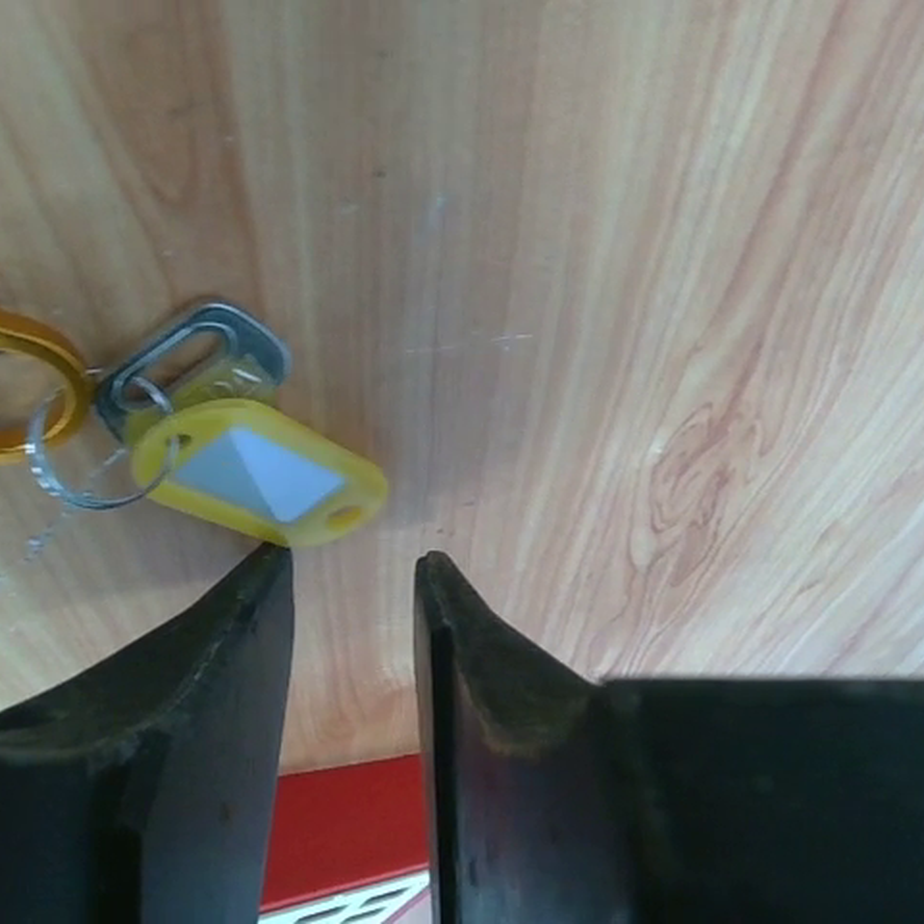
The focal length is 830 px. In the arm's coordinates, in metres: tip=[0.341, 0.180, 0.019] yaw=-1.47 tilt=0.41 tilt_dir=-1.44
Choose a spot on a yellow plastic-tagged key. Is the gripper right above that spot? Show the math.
Yellow plastic-tagged key: pixel (268, 480)
Going straight down, the gripper lands at: (339, 535)
Error right in the picture: about -0.012 m
Error up in the picture: about 0.026 m
Picture right, in the arm's axes = (cos(yaw), sin(yaw)) = (cos(-1.47), sin(-1.47)) = (0.101, -0.995)
Picture up, in the arm's axes = (-sin(yaw), cos(yaw)) = (0.995, 0.101)
Move = error right * picture right + error up * picture up = -0.012 * (0.101, -0.995) + 0.026 * (0.995, 0.101) = (0.025, 0.015) m
Target = tip + move = (0.341, 0.180) + (0.025, 0.015) = (0.366, 0.195) m
Distance to move = sqrt(0.025^2 + 0.015^2) = 0.029 m
Lined up (within 0.02 m)? 0.029 >= 0.02, so no
